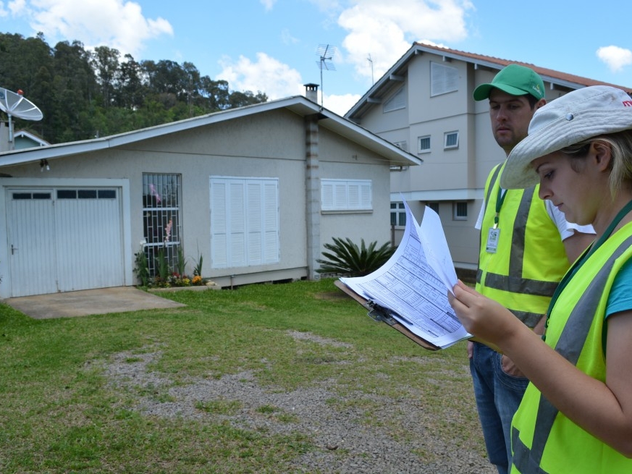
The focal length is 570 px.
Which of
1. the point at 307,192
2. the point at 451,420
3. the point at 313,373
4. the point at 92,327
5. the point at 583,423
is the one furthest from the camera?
the point at 307,192

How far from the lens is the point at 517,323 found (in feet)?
3.92

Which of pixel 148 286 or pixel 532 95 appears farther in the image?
pixel 148 286

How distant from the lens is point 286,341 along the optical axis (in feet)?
25.5

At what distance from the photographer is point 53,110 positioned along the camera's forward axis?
157 ft

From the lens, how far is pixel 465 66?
73.0 feet

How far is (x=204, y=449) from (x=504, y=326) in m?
3.41

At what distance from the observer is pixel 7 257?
36.7 feet

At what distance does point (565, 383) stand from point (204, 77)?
77.0 meters

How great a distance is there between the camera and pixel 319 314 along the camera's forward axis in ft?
36.1

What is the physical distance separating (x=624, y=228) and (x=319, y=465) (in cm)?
320

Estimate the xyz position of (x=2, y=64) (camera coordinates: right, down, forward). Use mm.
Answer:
(-28044, -15487, 51344)

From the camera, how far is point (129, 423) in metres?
4.55

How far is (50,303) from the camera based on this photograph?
35.1 ft

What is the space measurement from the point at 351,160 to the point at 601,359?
1598 centimetres

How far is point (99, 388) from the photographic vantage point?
5509mm

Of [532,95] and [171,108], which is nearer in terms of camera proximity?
[532,95]

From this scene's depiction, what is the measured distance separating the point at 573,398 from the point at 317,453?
3.26 meters

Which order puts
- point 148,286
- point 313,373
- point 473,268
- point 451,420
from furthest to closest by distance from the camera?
point 473,268 > point 148,286 > point 313,373 > point 451,420

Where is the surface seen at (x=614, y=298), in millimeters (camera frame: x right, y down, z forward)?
(570, 117, 1072)

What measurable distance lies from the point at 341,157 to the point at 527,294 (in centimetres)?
1470

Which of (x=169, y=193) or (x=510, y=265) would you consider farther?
(x=169, y=193)

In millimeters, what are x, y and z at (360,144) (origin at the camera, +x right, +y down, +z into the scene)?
(1354, -2790, 17071)
